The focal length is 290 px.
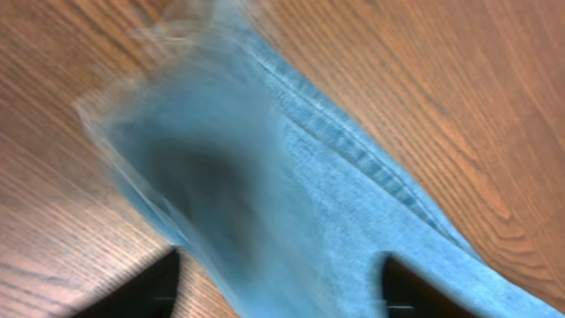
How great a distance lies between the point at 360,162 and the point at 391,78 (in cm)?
6.9

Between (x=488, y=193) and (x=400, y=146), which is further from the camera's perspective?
(x=488, y=193)

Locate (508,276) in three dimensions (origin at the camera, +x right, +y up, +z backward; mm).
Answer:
(251, -129, -316)

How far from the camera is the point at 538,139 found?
11.21 inches

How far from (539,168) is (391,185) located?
0.182 m

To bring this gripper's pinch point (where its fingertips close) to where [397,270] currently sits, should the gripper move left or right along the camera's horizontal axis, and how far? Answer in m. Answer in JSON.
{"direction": "right", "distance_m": 0.031}

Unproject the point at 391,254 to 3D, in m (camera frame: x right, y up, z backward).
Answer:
(0.098, -0.086, -0.259)

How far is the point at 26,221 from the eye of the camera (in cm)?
17.0

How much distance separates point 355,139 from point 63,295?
0.751 feet

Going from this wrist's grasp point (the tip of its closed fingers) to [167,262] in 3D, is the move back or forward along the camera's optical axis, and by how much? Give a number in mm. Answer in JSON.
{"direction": "back", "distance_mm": 17}

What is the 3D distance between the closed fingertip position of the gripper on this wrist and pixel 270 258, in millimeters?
133

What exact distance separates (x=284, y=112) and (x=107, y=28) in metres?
0.117

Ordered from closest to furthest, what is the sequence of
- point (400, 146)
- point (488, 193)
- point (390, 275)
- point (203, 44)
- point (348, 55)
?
point (390, 275) < point (203, 44) < point (348, 55) < point (400, 146) < point (488, 193)

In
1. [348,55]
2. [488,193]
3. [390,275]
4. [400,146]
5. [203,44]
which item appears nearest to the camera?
[390,275]

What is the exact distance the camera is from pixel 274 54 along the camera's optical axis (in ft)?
0.632

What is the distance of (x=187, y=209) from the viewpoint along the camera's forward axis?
0.195m

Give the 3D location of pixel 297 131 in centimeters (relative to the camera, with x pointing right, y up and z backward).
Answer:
(1.0, 2.1, -20.7)

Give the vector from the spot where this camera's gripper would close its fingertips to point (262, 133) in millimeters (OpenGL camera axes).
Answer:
(-13, 52, -104)

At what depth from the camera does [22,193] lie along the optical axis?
0.167 metres

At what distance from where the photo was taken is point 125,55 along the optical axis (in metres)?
0.167

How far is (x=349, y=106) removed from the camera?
0.711ft

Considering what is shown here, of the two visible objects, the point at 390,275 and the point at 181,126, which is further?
the point at 181,126

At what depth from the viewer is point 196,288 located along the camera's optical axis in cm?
21.1

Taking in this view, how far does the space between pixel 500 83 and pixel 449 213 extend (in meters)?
0.126

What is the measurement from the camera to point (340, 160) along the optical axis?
223 millimetres

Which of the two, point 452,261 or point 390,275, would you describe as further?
point 452,261

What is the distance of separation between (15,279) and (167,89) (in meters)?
0.150
